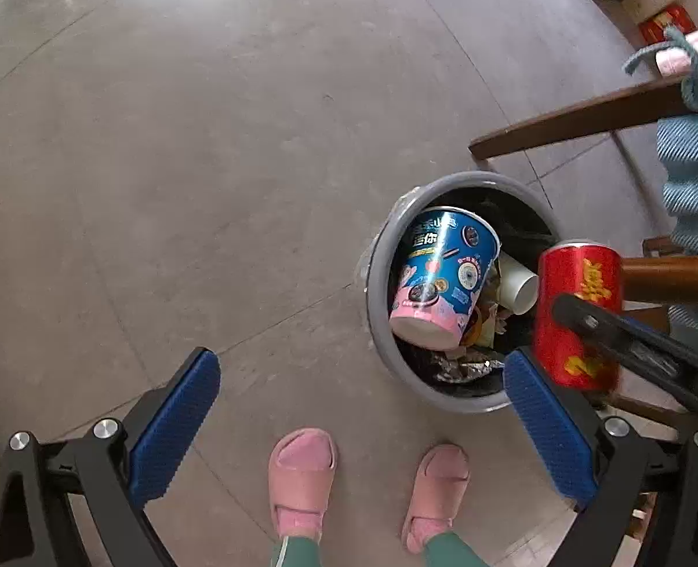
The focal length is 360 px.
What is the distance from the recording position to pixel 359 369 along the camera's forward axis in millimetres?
509

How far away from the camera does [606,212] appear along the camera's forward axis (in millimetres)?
607

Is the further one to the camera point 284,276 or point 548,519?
point 548,519

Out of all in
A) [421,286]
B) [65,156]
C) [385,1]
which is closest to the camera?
[421,286]

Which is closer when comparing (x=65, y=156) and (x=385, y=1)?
(x=65, y=156)

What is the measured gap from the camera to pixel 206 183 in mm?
469

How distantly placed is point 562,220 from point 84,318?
837 millimetres

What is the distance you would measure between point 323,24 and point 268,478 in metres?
0.742

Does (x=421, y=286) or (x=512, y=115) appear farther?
(x=512, y=115)

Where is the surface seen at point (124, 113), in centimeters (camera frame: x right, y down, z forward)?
(-36.1, -26.2, 44.1)

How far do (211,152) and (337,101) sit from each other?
0.669 feet

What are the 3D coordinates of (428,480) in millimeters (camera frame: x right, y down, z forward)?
(126, 325, 514)

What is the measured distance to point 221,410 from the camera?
1.551 ft

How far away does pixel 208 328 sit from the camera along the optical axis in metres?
0.471

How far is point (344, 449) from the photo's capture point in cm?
50.7

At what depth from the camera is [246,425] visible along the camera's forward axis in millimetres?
480

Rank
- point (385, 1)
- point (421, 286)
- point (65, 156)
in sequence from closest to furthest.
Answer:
1. point (421, 286)
2. point (65, 156)
3. point (385, 1)

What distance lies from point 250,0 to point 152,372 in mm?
634

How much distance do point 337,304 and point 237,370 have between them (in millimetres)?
170

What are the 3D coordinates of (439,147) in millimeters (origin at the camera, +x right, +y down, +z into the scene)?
(142, -215, 527)

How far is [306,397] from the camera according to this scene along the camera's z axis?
0.496 metres

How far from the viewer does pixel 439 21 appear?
0.522 metres

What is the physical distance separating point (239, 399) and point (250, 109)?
0.424 metres
